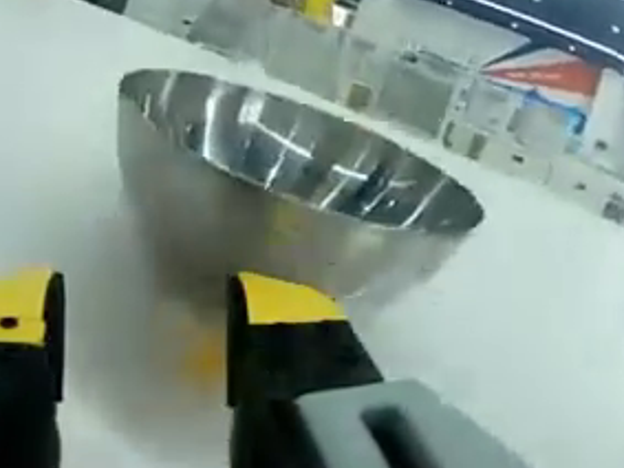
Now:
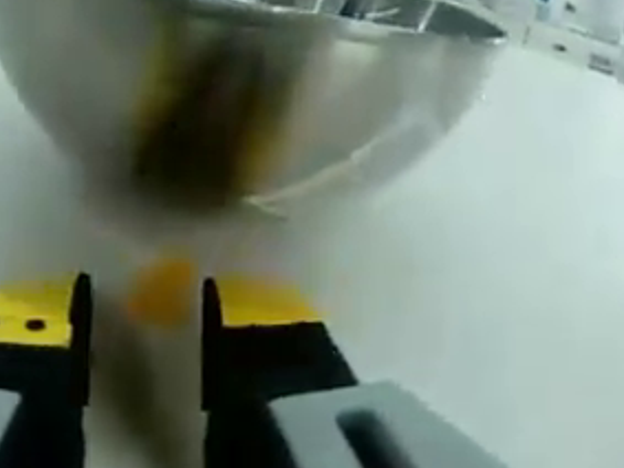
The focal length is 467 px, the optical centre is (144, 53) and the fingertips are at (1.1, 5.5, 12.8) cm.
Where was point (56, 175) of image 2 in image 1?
[131, 256]
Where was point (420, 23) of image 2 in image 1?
[417, 209]
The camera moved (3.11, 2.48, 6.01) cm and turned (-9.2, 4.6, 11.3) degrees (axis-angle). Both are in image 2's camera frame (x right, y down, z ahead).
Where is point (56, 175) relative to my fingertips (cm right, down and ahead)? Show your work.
In image 1: (131, 256)
Lens distortion: too large to triangulate
Estimated depth ≈ 18.7 cm
Right of the camera ≈ -3.7 cm
Down from the camera ≈ 5.1 cm
From the fingertips = (right, down, depth) − fingertips = (-3.7, 5.1, 18.7) − (1.1, 5.5, 12.8) = (-4.8, -0.4, 5.9) cm
Is that point where the fingertips would close? no
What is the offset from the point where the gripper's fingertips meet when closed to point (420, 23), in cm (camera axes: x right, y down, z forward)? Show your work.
In image 1: (417, 209)
Lens distortion: too large to triangulate
Estimated depth ≈ 17.1 cm
Right of the camera ≈ 11.5 cm
Down from the camera ≈ -1.3 cm
From the fingertips = (right, down, depth) − fingertips = (11.5, -1.3, 17.1) − (1.1, 5.5, 12.8) = (10.4, -6.8, 4.3) cm
Is that point where the fingertips would close? no
